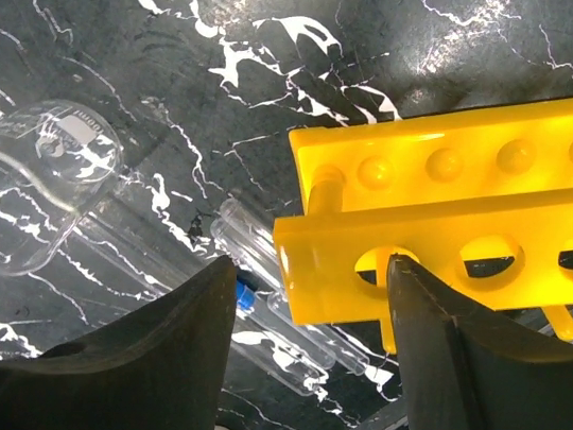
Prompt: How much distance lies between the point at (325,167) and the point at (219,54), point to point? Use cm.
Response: 7.6 cm

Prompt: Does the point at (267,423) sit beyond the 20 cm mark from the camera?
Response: yes

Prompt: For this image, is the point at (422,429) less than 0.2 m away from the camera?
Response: yes

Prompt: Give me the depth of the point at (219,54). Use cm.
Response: 20.9 cm

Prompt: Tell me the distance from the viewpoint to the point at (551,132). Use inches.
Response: 6.5 in

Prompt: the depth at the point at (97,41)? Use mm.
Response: 213 mm

